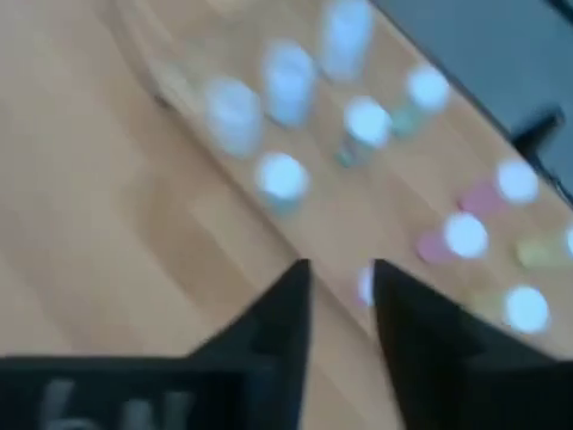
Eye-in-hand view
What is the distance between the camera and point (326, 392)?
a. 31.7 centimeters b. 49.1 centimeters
a
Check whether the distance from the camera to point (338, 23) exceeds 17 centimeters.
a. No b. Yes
b
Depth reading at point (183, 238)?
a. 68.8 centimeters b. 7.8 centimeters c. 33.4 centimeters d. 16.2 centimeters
c
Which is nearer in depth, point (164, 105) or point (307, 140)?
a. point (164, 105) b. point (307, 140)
b
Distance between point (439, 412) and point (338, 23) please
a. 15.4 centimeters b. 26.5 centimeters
b
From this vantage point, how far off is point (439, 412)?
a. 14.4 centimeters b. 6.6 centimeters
b
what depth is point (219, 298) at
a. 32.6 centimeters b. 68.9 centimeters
a
